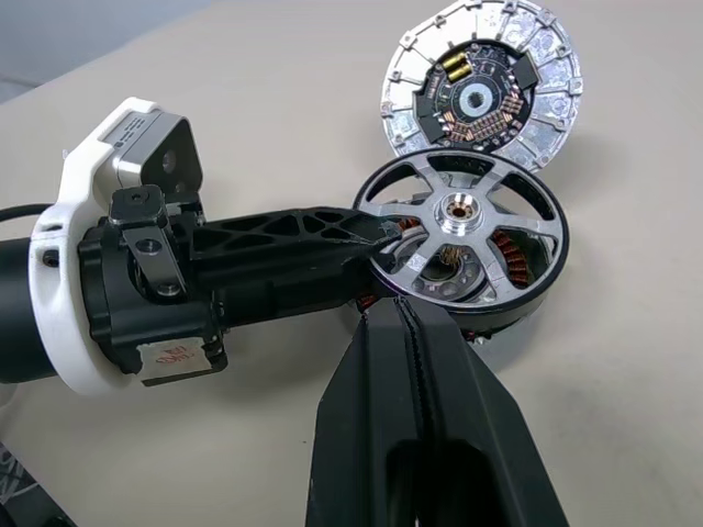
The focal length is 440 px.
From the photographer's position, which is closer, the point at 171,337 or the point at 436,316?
the point at 436,316

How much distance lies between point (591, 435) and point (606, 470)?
0.012 meters

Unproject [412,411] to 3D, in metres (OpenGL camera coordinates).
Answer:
(0.009, -0.021, -0.062)

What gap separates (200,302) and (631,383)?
162mm

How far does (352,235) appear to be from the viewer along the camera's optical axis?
0.149m

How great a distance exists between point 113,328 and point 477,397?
4.17 inches

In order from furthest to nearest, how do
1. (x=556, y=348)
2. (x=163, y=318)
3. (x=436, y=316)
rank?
(x=556, y=348) > (x=163, y=318) > (x=436, y=316)

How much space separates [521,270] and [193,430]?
14.9cm

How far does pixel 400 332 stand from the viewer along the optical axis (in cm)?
7.7

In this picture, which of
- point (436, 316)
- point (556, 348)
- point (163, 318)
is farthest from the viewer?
point (556, 348)

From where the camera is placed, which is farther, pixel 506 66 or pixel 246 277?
pixel 506 66

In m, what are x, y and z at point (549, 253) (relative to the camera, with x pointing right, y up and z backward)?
(0.077, 0.004, -0.163)

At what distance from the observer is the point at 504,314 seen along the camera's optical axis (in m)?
0.152

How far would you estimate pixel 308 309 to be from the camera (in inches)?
6.50

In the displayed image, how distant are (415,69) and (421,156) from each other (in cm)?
5.2

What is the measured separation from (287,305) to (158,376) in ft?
0.162

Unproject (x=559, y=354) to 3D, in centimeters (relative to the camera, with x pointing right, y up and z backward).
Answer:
(8.8, -3.8, -17.8)

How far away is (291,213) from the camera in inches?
5.91

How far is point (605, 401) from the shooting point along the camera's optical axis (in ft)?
0.536

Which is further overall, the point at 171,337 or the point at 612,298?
the point at 612,298

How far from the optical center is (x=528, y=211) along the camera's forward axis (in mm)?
194

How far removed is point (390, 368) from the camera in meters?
0.068

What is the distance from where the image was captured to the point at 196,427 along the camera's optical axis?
0.183 meters
